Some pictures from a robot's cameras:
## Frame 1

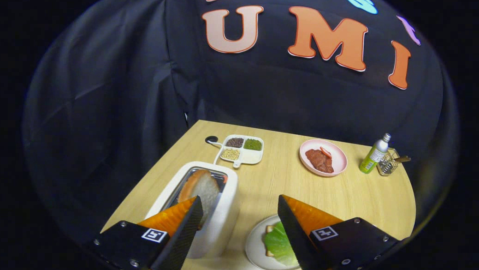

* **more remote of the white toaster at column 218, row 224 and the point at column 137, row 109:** the point at column 137, row 109
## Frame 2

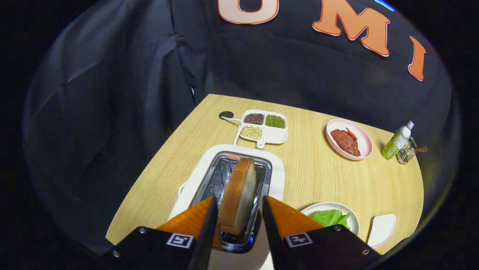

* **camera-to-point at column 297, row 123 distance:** 0.537 m
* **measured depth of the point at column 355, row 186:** 0.321 m
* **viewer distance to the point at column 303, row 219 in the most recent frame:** 0.086 m
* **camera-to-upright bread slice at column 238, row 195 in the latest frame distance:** 0.115 m
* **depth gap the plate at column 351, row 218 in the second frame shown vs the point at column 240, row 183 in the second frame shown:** 0.104 m
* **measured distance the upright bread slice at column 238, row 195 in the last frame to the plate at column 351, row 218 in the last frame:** 0.338 m
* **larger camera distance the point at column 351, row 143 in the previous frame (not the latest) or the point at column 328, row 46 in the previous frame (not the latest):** the point at column 351, row 143 in the previous frame (not the latest)
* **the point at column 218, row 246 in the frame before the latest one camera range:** 0.177 m
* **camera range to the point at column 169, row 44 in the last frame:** 0.595 m
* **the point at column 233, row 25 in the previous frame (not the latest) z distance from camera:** 0.550 m
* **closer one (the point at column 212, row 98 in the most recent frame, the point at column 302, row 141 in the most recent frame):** the point at column 302, row 141 in the most recent frame
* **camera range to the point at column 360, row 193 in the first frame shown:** 0.366 m
